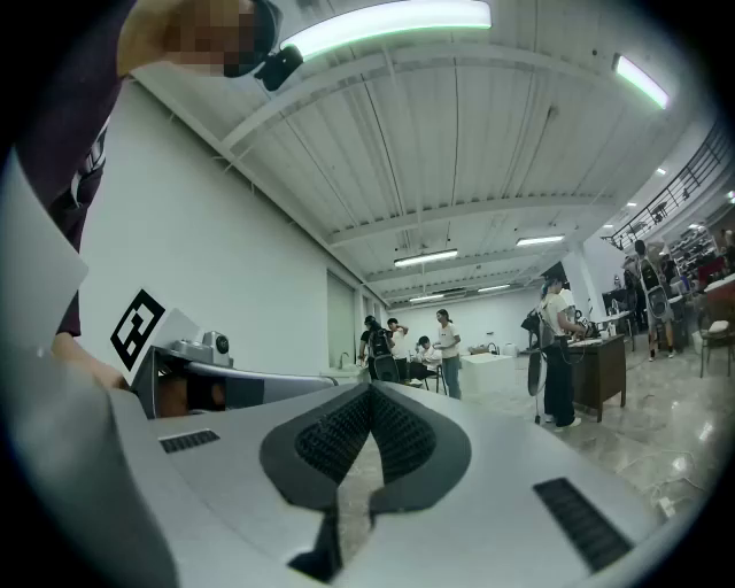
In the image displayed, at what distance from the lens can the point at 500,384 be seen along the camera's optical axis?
2.694 meters

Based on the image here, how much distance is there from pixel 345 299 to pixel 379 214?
87.61 inches

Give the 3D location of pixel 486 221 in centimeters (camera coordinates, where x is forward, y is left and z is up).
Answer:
(264.9, -203.9, 138.2)

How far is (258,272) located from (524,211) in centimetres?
413.0

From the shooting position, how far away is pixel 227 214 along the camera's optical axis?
1.212 metres

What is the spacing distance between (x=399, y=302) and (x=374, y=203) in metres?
3.609

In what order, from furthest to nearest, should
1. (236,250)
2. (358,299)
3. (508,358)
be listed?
(358,299), (508,358), (236,250)

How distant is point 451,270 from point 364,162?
144.67 inches

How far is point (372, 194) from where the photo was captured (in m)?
2.081

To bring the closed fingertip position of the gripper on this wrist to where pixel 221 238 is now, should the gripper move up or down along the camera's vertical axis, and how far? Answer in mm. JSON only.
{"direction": "up", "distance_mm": 559}

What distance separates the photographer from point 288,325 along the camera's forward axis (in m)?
1.886

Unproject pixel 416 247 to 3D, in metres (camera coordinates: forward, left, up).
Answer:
(3.444, -0.894, 1.039)

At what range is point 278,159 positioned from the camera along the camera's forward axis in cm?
139.7

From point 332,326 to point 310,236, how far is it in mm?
1709

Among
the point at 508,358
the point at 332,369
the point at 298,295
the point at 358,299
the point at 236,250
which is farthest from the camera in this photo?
the point at 358,299

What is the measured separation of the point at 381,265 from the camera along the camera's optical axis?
4.167m

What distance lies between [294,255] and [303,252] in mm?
240

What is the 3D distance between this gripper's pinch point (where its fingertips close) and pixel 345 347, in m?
3.811

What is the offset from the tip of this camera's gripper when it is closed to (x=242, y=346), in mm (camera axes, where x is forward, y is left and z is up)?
(1152, 1112, -365)

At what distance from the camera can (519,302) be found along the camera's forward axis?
189.81 inches

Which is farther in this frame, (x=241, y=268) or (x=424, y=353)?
(x=424, y=353)

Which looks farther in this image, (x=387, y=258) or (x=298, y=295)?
(x=387, y=258)

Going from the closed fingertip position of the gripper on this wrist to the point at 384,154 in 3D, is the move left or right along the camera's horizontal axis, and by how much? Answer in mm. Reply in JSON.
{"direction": "right", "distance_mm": 126}

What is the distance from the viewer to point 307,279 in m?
2.390

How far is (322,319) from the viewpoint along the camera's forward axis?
2623 mm

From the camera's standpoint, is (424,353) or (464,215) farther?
(424,353)

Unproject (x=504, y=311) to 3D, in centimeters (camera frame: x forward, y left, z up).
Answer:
(495.0, -437.4, -46.6)
